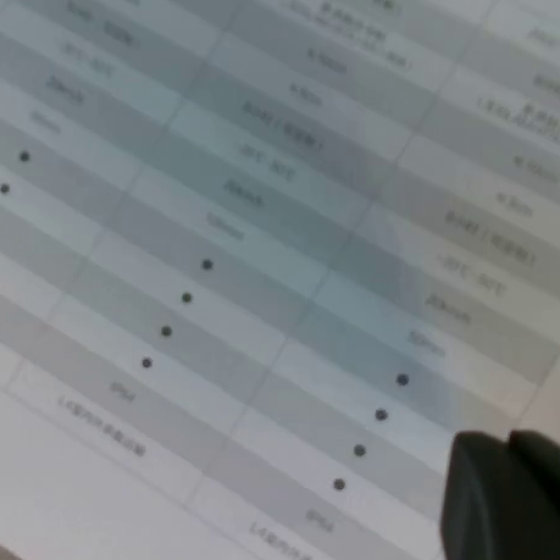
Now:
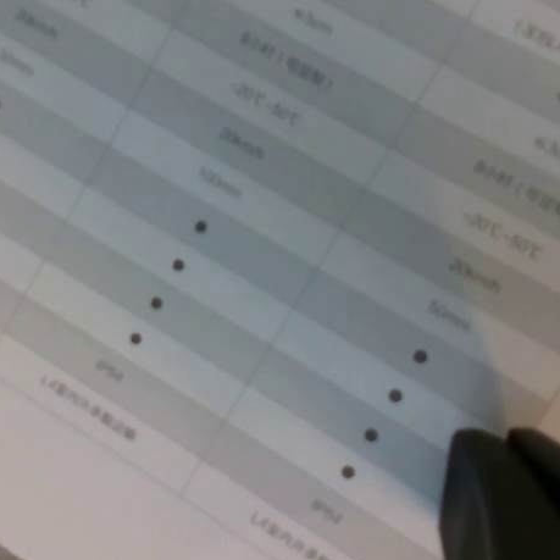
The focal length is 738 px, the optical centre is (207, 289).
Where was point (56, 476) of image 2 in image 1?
[48, 497]
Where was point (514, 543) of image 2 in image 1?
on the gripper
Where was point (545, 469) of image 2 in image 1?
on the gripper
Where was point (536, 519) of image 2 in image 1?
on the gripper
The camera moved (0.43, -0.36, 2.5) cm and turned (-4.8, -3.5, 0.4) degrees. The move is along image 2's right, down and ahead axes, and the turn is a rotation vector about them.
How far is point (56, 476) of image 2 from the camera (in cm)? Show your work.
In image 1: (48, 497)
Lens distortion: small
With the camera's turn undone = (48, 497) rotated by (4.8, 3.5, -0.4) degrees = (98, 431)
Parallax in y = 431 − 476 = -45 px
Pixels from centre = 431 − 289 = 142 px
Depth = (focal length × move down − pixels from centre × move ahead) ÷ parallax = (738 × (-0.36) − 142 × 2.5) ÷ (-45) = (-265.68 − 355) ÷ (-45) = -620.68 ÷ (-45) = 13.8 cm
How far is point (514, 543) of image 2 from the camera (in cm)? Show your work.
In image 1: it moves with the camera, so can't triangulate
Depth by eye ≈ 8.2 cm
